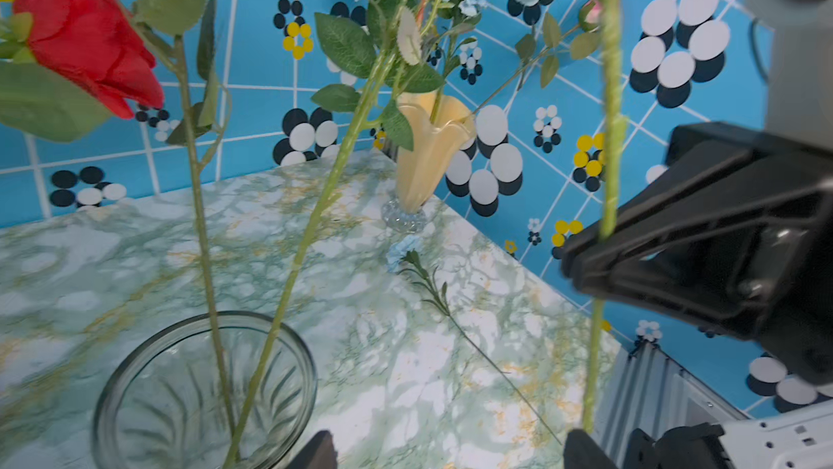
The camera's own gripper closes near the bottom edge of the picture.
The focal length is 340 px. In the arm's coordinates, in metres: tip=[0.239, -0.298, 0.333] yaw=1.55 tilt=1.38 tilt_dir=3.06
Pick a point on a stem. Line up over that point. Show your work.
Stem: at (371, 90)
Spot straight below the gripper: below the image
Error right in the image ≈ -0.056 m
Error up in the image ≈ 0.172 m
Image right, in the arm's axes = (cos(yaw), sin(yaw)) = (cos(1.55), sin(1.55)) = (0.021, 1.000)
Image up, in the arm's axes = (-sin(yaw), cos(yaw)) = (-1.000, 0.021)
Move = error right × image right + error up × image up = -0.056 × (0.021, 1.000) + 0.172 × (-1.000, 0.021) = (-0.173, -0.052) m
Goal = tip + move = (0.239, -0.298) + (-0.173, -0.052) = (0.066, -0.350) m
Distance to move = √((-0.173)² + (-0.052)²) = 0.181 m
Lined up before moving (within 0.02 m)? 0.181 ≥ 0.02, so no
